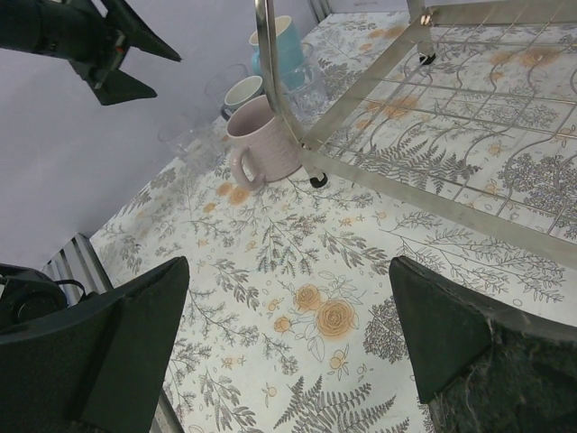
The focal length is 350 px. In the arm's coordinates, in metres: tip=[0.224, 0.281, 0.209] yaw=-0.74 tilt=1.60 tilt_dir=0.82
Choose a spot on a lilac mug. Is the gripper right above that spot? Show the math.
Lilac mug: pixel (265, 149)
Going straight down, the gripper lands at: (400, 393)
Offset right in the picture: about -0.105 m
Offset up in the picture: about 0.300 m
Picture right, in the arm's axes = (cos(yaw), sin(yaw)) = (cos(-0.74), sin(-0.74)) = (0.738, -0.674)
Picture up, in the arm's axes = (-sin(yaw), cos(yaw)) = (0.674, 0.738)
Move = offset right * picture right + offset up * picture up = -0.105 * (0.738, -0.674) + 0.300 * (0.674, 0.738) = (0.125, 0.292) m
Target = tip + move = (0.224, 0.281) + (0.125, 0.292) = (0.349, 0.573) m
Distance to move = sqrt(0.125^2 + 0.292^2) = 0.318 m
Lined up (within 0.02 m)? 0.318 >= 0.02, so no
